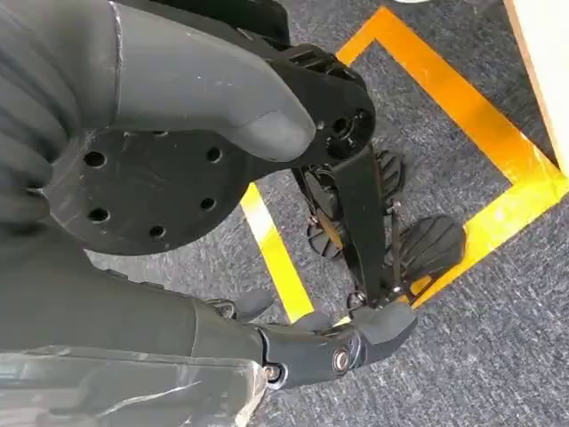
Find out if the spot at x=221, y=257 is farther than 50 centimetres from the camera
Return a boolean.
true
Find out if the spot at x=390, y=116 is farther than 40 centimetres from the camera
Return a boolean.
true
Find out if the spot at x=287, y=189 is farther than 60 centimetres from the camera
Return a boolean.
true
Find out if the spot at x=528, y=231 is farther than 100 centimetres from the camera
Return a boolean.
false
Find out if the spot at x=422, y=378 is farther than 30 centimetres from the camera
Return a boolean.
true
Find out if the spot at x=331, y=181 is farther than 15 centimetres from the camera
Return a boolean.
true
